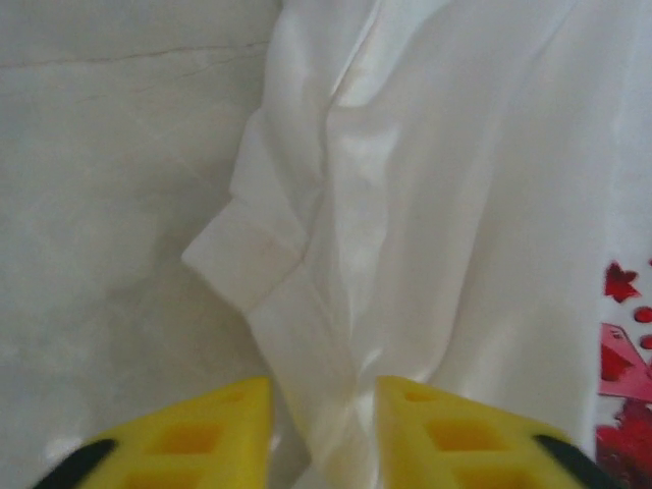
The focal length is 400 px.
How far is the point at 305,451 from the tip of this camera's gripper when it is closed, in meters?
0.036

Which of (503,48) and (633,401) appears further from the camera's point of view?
(633,401)

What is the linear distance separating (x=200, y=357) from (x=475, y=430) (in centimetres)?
7.0

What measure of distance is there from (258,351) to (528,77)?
0.387ft

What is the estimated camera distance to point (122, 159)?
3.82 inches

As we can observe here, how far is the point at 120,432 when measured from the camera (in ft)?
0.217

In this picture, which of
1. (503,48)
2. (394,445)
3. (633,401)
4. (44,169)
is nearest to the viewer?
(394,445)

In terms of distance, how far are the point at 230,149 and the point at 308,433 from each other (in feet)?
0.262

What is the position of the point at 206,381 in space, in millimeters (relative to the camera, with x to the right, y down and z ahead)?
(-31, 37, 109)

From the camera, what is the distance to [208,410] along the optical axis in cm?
7.4

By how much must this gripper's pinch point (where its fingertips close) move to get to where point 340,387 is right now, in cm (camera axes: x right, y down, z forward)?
(0.5, 0.4, 1.8)

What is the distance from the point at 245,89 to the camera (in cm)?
10.3

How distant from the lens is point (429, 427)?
0.227ft

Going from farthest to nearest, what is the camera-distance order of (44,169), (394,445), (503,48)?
(503,48), (44,169), (394,445)

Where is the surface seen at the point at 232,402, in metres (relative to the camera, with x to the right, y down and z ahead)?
(-0.017, 0.030, 0.077)

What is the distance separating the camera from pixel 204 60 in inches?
3.92

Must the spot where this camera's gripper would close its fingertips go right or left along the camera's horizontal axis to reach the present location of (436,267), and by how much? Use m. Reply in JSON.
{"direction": "right", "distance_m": 0.035}

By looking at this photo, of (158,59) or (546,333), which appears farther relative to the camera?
(546,333)

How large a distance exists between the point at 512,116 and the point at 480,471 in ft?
0.349

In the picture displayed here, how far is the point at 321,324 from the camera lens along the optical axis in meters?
0.111

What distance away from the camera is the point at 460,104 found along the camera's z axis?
120 mm

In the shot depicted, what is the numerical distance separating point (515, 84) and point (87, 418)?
156mm

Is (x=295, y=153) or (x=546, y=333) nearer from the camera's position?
(x=295, y=153)

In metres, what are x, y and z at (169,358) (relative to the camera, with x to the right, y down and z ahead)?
(-0.040, 0.030, 0.105)

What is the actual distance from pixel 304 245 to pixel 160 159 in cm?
4.2

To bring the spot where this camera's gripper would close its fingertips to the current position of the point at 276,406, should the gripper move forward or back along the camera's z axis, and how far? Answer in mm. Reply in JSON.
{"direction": "forward", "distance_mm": 21}

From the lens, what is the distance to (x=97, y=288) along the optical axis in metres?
0.099
